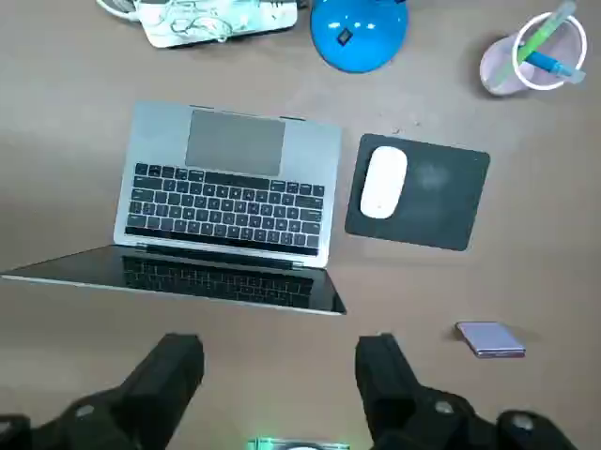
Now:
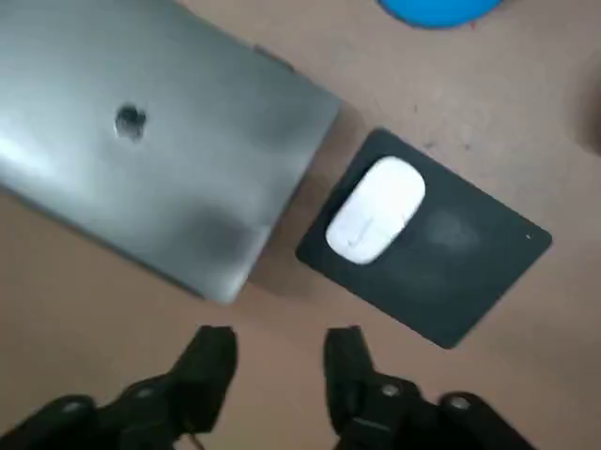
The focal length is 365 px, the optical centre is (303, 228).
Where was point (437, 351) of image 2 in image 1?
[458, 255]
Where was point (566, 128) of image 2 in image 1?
[465, 93]
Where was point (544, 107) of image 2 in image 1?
[447, 87]
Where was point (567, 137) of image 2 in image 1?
[468, 97]
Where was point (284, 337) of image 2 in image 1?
[359, 291]
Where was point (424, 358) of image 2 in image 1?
[453, 263]
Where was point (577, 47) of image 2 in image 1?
[449, 52]
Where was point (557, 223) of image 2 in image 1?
[487, 145]
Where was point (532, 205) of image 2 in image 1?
[469, 141]
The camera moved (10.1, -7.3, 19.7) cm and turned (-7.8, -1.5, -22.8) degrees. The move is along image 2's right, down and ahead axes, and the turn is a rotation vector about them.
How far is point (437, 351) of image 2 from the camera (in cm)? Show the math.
Same point in image 1: (458, 255)
Lens distortion: small
Corrected for the turn = (458, 255) rotated by (7.8, 1.5, 22.8) degrees = (454, 266)
Shift in y = 266 − 351 = -85 px
Pixels from centre = 266 − 228 = 38 px
Depth = (focal length × move down − pixels from centre × move ahead) ÷ shift = (365 × (-7.3) − 38 × 19.7) ÷ (-85) = (-2664.5 − 748.6) ÷ (-85) = -3413.1 ÷ (-85) = 40.2 cm
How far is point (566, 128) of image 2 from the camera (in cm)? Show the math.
Same point in image 1: (465, 93)
Lens distortion: small
Corrected for the turn = (465, 93) rotated by (7.8, 1.5, 22.8) degrees = (537, 114)
Shift in x = 537 − 566 = -29 px
Pixels from centre = 537 − 303 = 234 px
Depth = (focal length × move right − pixels from centre × move ahead) ÷ shift = (365 × 10.1 − 234 × 19.7) ÷ (-29) = (3686.5 − 4609.8) ÷ (-29) = -923.3 ÷ (-29) = 31.8 cm
